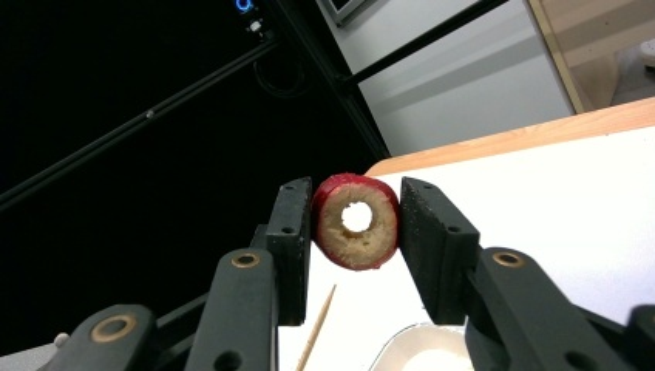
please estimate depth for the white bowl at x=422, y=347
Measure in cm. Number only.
22.8
